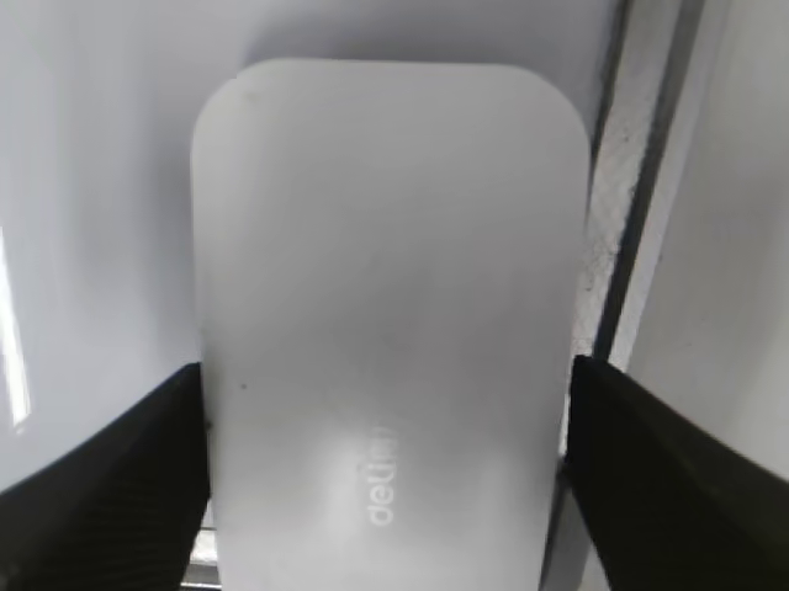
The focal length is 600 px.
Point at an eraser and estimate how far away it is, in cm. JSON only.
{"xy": [388, 246], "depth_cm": 9.7}
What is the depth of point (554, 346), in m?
0.10
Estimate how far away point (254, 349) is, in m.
0.10
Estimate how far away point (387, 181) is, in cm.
9.5
